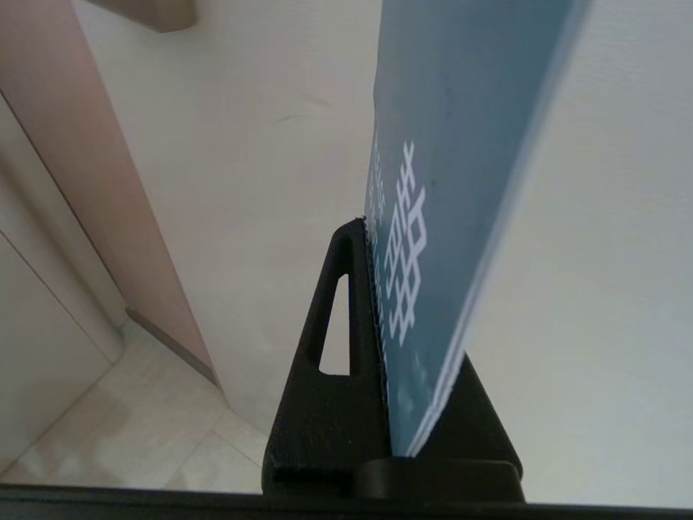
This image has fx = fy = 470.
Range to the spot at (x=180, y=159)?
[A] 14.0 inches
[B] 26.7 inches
A

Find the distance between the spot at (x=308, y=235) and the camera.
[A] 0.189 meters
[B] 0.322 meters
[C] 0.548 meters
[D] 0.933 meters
B

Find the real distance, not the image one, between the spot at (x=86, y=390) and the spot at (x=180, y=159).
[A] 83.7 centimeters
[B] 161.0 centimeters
A

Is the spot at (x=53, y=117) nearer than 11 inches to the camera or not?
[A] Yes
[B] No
B

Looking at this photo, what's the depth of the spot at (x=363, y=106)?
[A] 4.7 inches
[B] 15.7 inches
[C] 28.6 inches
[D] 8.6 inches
D

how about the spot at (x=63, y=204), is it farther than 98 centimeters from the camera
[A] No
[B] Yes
A

